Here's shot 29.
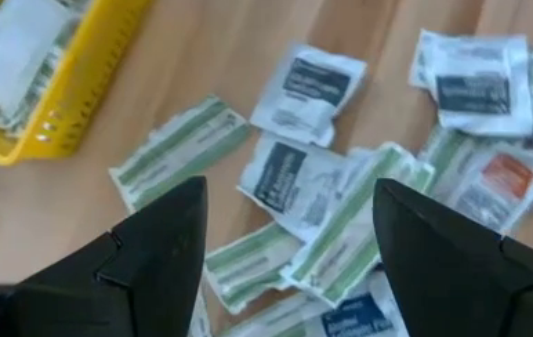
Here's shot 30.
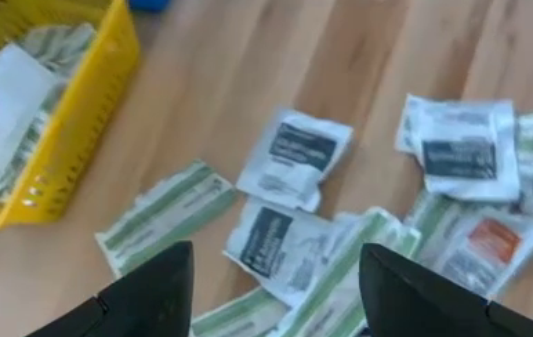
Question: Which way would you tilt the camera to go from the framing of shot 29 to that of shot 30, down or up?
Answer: up

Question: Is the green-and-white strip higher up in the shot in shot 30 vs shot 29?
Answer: no

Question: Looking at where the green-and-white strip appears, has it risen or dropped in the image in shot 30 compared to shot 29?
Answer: dropped

